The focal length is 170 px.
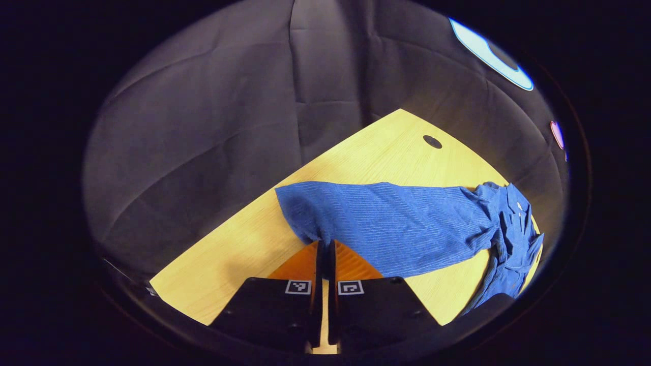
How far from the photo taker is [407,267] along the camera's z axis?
0.481 ft

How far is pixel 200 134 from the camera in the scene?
1.058ft

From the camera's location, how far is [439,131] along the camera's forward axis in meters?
0.377

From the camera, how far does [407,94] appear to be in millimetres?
387

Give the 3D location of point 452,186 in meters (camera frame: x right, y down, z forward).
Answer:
(0.244, -0.004, 0.243)

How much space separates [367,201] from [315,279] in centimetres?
14.3

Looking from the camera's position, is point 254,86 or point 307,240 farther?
point 254,86

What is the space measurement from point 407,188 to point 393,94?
1.363ft

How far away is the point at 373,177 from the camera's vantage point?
23.9 centimetres

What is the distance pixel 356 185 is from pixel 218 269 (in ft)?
0.703

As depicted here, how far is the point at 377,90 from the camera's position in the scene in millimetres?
443

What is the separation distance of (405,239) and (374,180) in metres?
0.109

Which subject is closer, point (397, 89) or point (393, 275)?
point (393, 275)

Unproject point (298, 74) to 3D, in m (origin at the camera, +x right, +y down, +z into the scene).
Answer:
(-0.086, -0.412, 0.394)

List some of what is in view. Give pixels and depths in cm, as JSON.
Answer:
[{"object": "outstretched sleeve", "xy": [387, 218], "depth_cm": 19.1}]

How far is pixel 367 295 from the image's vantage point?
2.47 inches

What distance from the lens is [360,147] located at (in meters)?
0.284

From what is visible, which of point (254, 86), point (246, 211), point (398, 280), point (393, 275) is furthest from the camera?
point (254, 86)
